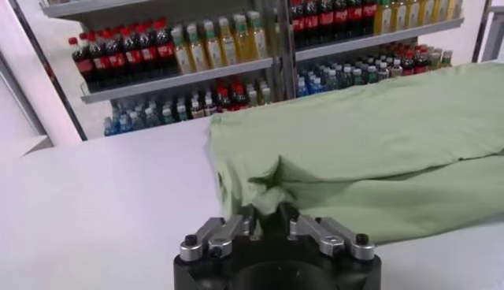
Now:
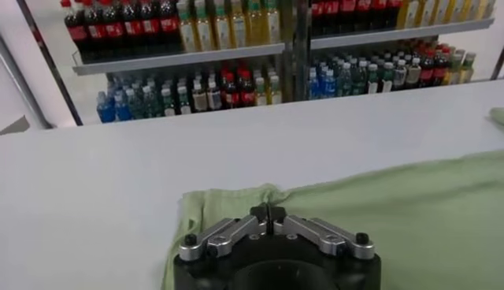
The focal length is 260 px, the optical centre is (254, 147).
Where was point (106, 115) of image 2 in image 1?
hidden
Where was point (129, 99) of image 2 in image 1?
[133, 122]
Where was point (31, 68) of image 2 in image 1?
[42, 102]
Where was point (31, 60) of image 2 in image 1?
[42, 95]
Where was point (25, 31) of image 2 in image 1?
[36, 68]
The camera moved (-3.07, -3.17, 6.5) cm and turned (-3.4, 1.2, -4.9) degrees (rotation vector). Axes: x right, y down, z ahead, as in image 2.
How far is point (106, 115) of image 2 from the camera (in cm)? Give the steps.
Same point in image 1: hidden, so can't triangulate
Depth: about 104.2 cm
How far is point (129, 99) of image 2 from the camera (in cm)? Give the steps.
Same point in image 1: (133, 122)
Lens distortion: small
With the camera's turn undone = (133, 122) rotated by (3.4, -1.2, 4.9) degrees = (129, 95)
Disparity in y = 95 - 99 = -4 px, too small to triangulate
Depth: about 104.8 cm
